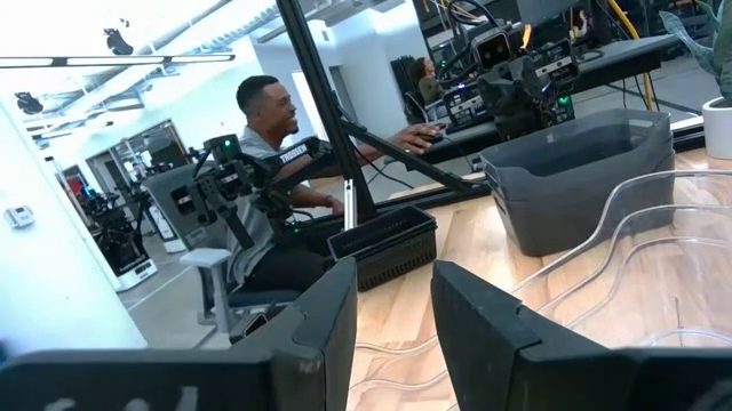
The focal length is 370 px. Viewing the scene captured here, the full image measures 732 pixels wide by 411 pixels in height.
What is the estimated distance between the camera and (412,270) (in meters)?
0.572

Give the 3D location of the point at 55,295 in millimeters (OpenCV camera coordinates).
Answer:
(-2191, 626, 2589)

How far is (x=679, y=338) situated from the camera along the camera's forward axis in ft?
0.965

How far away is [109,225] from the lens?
3615mm

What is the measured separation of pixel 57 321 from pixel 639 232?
10.934 ft

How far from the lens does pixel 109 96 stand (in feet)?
13.955

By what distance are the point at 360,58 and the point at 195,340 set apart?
382.7 cm

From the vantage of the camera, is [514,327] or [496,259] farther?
[496,259]

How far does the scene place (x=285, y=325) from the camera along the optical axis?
65mm

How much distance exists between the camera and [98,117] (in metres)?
4.190

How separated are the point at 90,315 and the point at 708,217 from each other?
11.361ft

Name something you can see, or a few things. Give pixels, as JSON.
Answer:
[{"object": "person", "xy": [265, 112]}]

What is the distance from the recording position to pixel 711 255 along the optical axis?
0.372 meters

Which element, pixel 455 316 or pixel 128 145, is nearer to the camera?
pixel 455 316

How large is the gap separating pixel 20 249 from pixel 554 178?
3.313 m

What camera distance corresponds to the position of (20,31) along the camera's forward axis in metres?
3.367

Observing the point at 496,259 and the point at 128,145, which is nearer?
the point at 496,259

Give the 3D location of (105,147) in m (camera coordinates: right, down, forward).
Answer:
(-2.967, -0.685, 4.198)
